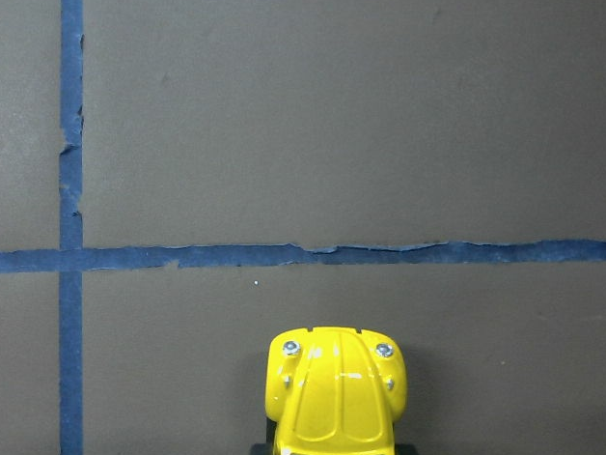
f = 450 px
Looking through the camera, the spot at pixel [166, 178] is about 7.9 inches away.
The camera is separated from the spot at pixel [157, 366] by 7.6 inches.
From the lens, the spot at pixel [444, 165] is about 7.8 inches away.
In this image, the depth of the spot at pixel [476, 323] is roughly 7.7 inches.
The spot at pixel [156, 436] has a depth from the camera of 7.6 inches.
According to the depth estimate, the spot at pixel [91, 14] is 8.1 inches from the camera.
